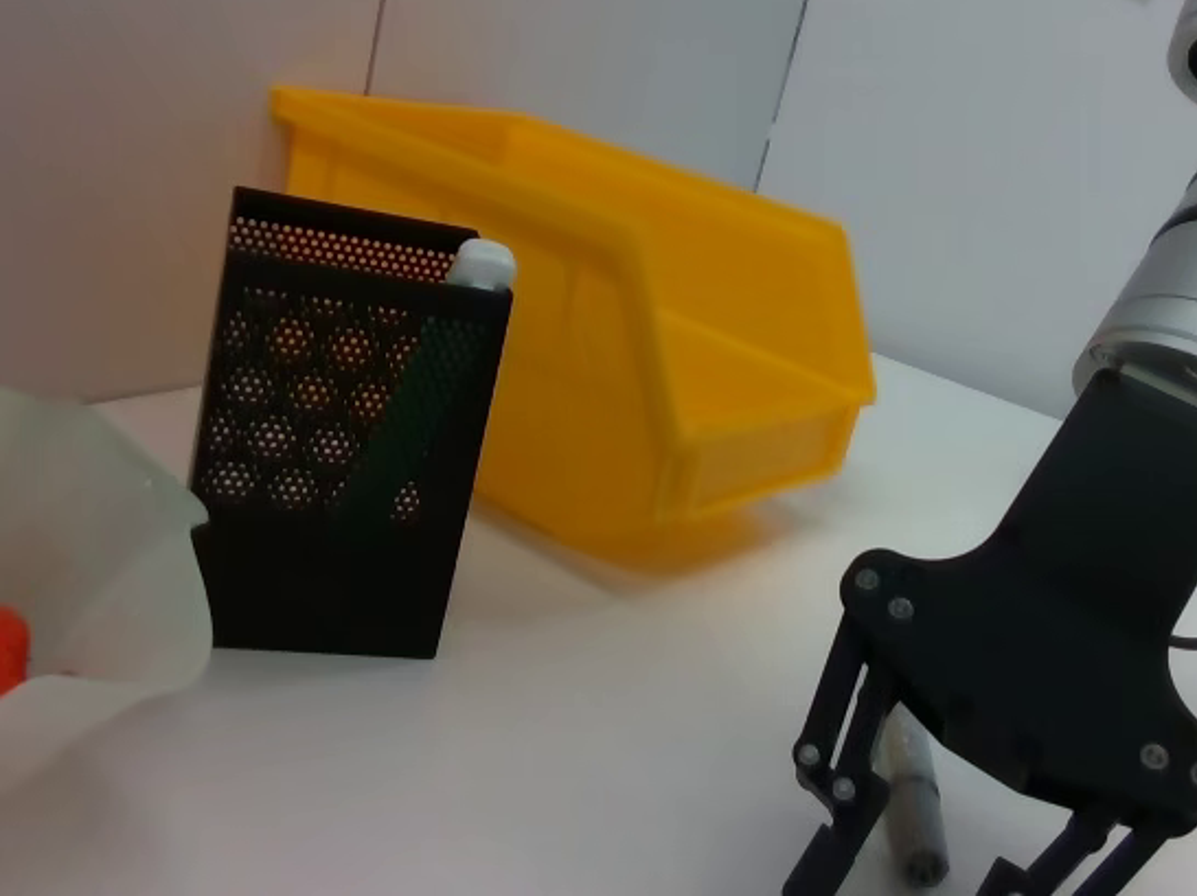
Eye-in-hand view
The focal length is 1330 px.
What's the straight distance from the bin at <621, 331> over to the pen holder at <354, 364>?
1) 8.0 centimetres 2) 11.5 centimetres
2) 11.5 centimetres
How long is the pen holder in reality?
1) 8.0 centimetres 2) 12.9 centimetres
2) 12.9 centimetres
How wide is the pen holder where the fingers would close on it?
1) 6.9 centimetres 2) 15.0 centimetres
1) 6.9 centimetres
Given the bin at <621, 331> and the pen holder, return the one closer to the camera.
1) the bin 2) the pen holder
2) the pen holder
